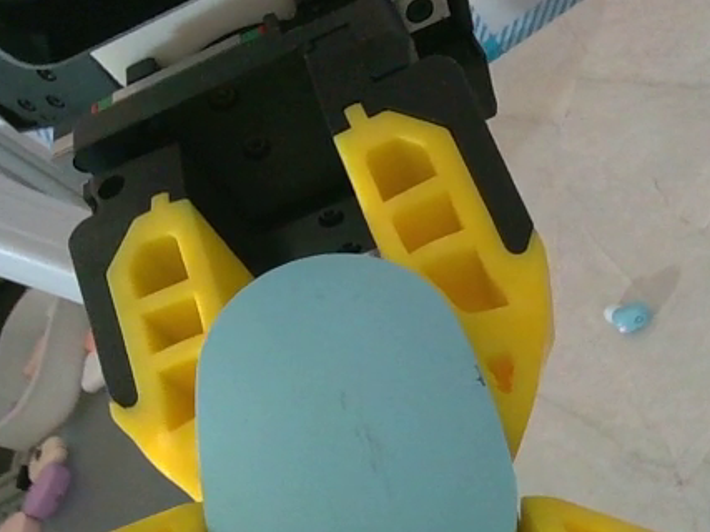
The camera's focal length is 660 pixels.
Of the two, pixel (x=709, y=127) and the case at (x=353, y=461), the farther is pixel (x=709, y=127).
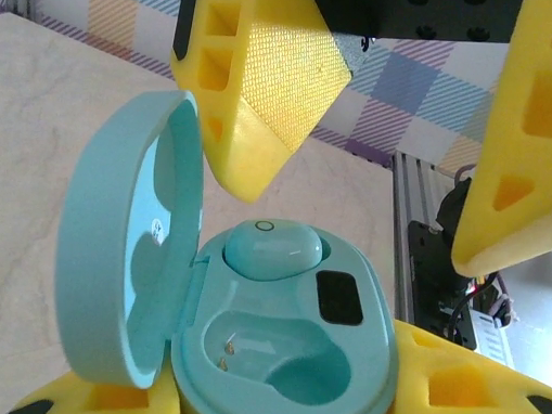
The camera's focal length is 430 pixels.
Of the two, the open charging case at (x=366, y=385) and pixel (x=484, y=27), the farther is pixel (x=484, y=27).
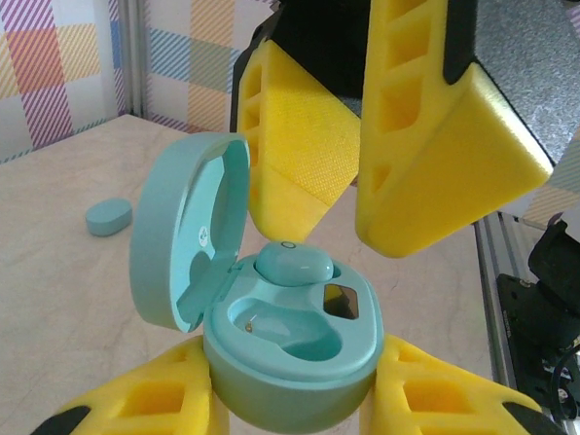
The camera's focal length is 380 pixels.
Of the two, pixel (x=199, y=161) and pixel (x=24, y=78), the farther is pixel (x=24, y=78).
